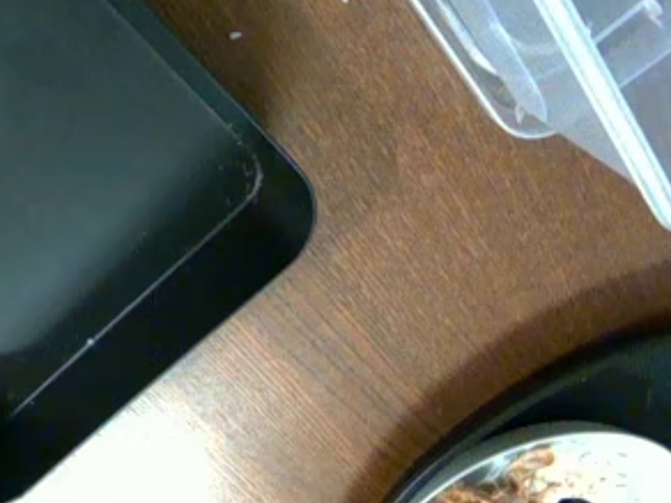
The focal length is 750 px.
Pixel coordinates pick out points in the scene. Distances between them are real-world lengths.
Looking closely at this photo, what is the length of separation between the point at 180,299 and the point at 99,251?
0.04 metres

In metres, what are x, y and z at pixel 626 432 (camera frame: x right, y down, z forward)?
(0.139, 0.089, 0.394)

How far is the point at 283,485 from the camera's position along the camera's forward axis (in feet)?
1.20

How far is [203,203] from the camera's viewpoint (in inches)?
11.16

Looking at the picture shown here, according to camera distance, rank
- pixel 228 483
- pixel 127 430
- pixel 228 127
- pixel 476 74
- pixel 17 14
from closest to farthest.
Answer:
pixel 17 14
pixel 228 127
pixel 476 74
pixel 127 430
pixel 228 483

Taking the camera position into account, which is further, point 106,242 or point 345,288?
point 345,288

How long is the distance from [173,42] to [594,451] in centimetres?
29.2

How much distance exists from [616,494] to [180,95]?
31.9cm

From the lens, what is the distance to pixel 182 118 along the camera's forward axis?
0.872 feet

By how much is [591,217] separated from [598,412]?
4.45 inches

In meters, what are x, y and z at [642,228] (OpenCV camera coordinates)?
(0.132, -0.010, 0.360)

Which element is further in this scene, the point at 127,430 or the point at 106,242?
the point at 127,430

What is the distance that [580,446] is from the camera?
39.4 centimetres

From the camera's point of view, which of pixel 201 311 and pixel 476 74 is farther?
pixel 476 74

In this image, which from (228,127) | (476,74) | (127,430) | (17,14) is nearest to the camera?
(17,14)

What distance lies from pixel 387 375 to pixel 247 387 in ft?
0.22

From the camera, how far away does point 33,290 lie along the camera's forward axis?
276 millimetres

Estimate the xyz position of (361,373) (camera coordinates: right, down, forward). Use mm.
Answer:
(11, 56, 349)

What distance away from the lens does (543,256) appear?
1.148 feet

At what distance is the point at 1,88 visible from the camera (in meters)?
0.24

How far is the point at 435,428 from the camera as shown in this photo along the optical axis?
379mm

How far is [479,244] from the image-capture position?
0.34 m

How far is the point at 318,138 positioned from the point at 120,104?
7.6cm
